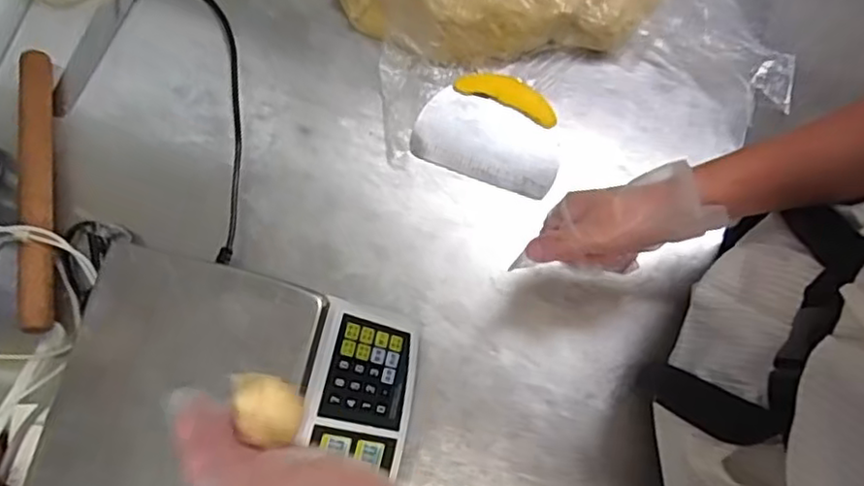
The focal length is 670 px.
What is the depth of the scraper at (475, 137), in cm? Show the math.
Edges: (419, 112), (559, 163)
True span ~ 15.9 cm
Apparent span = sqrt((559 - 419)**2 + (163 - 112)**2) = 149 px
Distance from the camera = focal length * true span / apparent span = 670 * 15.9 / 149 = 71.5 cm
